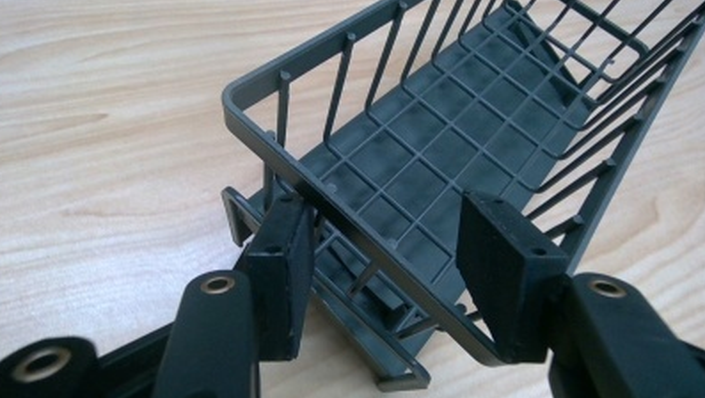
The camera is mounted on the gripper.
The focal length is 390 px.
Measured from the camera, point (x=695, y=301) is 21.2 centimetres away.
The distance of point (x=542, y=263) from point (x=695, y=301) is about 21.5 centimetres.
The camera sees point (x=87, y=214) at a depth of 18.4 centimetres.
Seen from the camera, point (x=2, y=173) lies at a depth of 18.7 centimetres.
Seen from the camera, point (x=542, y=263) lies at a depth of 7.0 centimetres.
